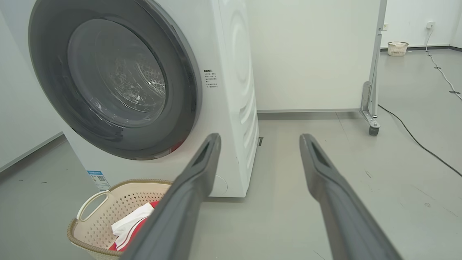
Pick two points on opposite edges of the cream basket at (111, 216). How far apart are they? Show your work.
Real span: about 23.8 cm
Edges: (87, 250), (138, 179)
Span in pixels = sqrt((138 - 87)^2 + (250 - 179)^2) = 87 px
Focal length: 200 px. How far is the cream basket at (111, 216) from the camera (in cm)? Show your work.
Depth = focal length * real span / span in pixels = 200 * 23.8 / 87 = 54.7 cm
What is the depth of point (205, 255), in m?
0.581
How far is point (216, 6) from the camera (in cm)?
45.6
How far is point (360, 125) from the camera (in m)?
1.125
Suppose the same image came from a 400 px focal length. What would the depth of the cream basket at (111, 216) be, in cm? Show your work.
Depth = focal length * real span / span in pixels = 400 * 23.8 / 87 = 109.4 cm
